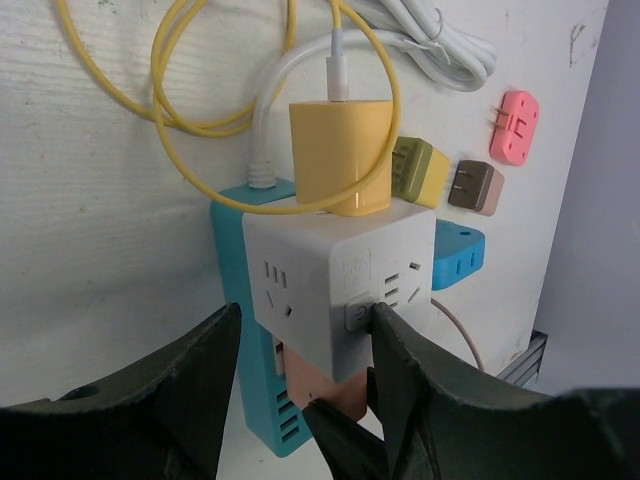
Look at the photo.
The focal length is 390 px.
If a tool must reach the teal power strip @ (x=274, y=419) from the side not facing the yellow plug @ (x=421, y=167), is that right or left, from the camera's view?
left

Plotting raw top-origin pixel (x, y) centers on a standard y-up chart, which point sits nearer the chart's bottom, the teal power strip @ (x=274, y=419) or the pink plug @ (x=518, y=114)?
the pink plug

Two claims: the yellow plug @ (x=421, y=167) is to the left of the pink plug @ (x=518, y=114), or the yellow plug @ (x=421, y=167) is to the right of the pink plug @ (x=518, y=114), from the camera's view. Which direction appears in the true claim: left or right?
left

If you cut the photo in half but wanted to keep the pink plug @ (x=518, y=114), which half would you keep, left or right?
right

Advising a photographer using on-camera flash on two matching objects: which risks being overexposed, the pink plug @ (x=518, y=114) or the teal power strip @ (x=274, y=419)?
the teal power strip

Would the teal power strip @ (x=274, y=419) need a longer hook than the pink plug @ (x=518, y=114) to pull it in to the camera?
no

